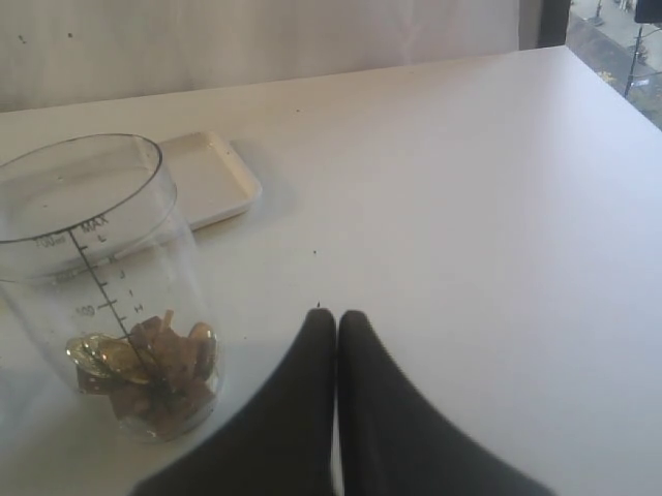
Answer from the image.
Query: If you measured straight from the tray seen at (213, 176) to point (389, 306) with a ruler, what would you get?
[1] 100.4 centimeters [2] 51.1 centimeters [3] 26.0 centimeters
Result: [3]
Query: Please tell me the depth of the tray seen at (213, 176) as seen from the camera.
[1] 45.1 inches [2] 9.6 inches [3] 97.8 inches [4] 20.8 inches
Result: [4]
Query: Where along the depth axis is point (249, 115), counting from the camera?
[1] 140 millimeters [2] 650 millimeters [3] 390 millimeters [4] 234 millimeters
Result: [2]
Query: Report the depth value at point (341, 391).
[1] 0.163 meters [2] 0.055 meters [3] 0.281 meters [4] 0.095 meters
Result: [4]
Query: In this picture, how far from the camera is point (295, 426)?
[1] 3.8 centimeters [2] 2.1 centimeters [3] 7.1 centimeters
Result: [3]
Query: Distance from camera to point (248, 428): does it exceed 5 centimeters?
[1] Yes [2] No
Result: [1]
